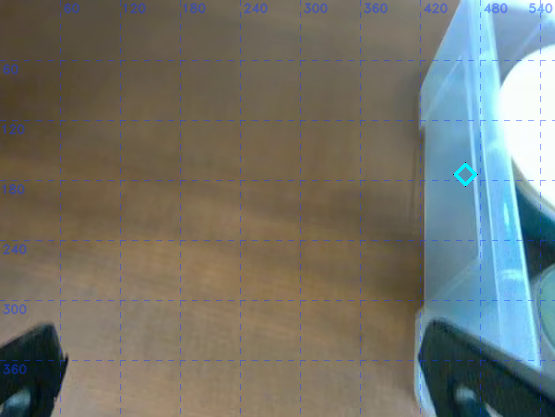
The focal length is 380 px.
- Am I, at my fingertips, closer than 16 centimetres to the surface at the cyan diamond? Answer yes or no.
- No.
